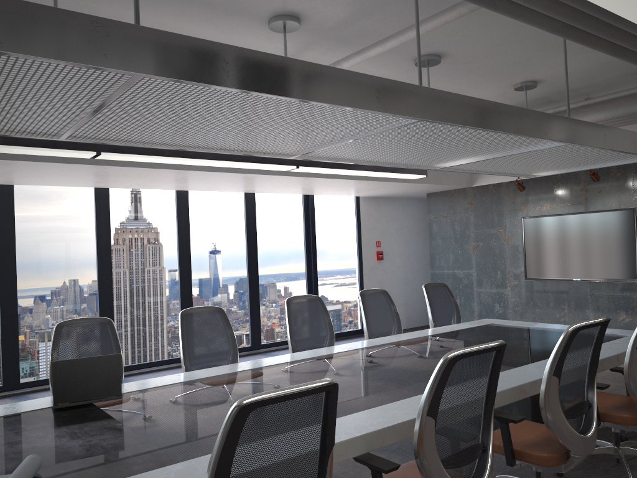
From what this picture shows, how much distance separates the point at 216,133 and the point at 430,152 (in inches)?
71.6

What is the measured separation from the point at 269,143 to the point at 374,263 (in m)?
6.84

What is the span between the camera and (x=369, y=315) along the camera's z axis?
17.9 ft

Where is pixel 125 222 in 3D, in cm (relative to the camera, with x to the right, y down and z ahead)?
(-268, -23, 764)

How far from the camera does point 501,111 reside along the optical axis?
3.59 meters

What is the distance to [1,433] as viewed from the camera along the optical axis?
8.92 ft

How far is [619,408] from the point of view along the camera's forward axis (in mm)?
3624

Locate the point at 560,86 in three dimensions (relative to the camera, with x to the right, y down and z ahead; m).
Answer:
(2.79, -1.76, 6.35)

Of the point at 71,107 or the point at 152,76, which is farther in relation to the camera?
the point at 71,107

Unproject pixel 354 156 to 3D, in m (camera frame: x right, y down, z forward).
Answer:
(0.29, -0.65, 4.38)

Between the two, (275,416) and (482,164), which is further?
(482,164)

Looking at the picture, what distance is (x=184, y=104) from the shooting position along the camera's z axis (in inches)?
105

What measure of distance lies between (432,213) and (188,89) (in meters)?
7.90

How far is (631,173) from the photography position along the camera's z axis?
7197mm

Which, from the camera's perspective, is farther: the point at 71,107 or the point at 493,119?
the point at 493,119

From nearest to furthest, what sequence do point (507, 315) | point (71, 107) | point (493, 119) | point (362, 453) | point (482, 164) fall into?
point (362, 453) < point (71, 107) < point (493, 119) < point (482, 164) < point (507, 315)

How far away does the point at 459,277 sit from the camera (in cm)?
945

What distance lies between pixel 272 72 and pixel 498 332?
3631mm

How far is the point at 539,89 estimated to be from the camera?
6.44m

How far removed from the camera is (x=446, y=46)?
4940mm

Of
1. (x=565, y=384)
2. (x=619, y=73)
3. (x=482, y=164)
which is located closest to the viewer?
(x=565, y=384)

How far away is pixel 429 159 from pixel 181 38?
9.34ft

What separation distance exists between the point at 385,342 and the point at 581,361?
6.53 ft
